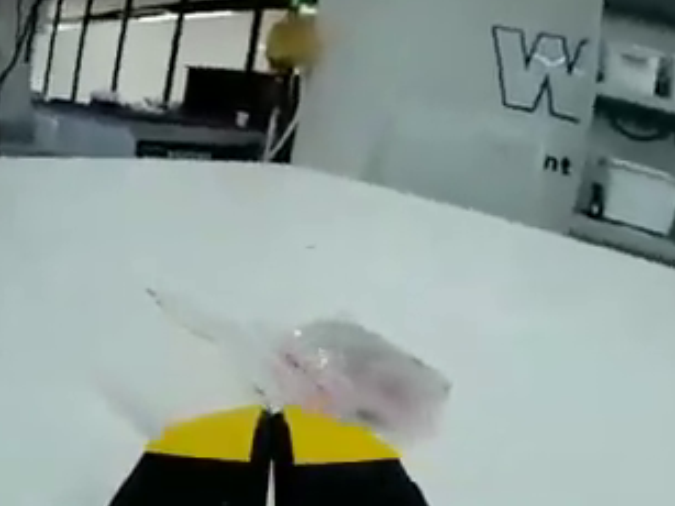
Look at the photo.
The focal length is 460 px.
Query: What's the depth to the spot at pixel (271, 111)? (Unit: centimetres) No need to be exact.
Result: About 262 cm.
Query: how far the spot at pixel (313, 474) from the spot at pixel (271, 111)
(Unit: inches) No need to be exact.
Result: Straight line: 107 in.
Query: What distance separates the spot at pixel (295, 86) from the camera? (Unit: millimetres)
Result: About 2569 mm.
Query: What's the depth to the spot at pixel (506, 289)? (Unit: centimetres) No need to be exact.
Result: About 44 cm.
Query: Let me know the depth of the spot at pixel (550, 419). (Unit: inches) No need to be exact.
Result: Around 9 in.
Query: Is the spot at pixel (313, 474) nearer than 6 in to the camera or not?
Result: Yes.
